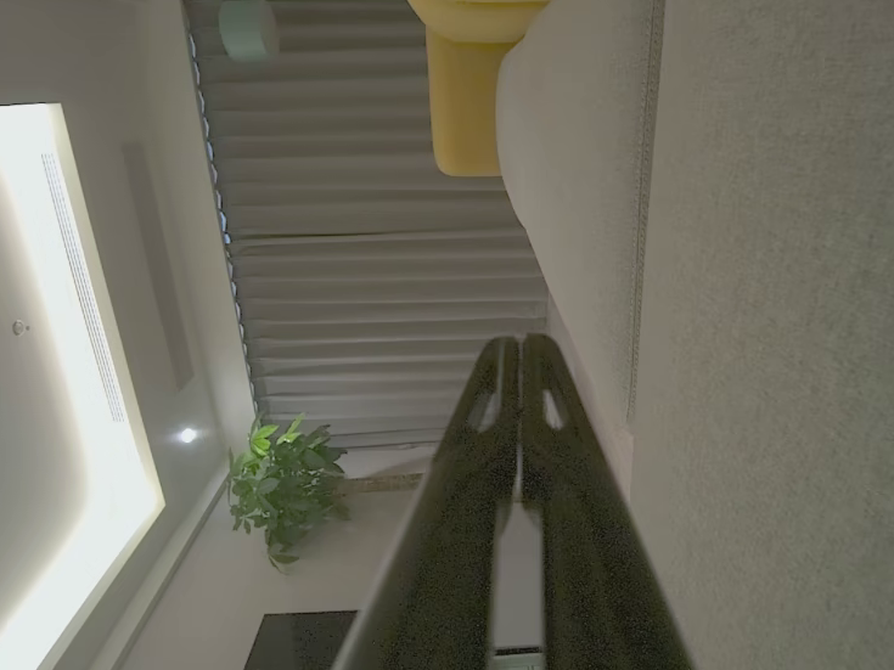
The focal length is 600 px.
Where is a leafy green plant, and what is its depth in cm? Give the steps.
Pixel: (284, 483)
Opposite edges: (283, 427), (291, 561)
Size in pixels = √((291 − 283)² + (561 − 427)²) = 134 px
Actual size ≈ 75.3 cm
Distance = focal length × actual size / size in pixels = 600 × 75.3 / 134 = 337.2 cm
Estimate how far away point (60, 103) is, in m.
2.722
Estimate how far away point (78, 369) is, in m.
2.825
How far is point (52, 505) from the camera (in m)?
2.633
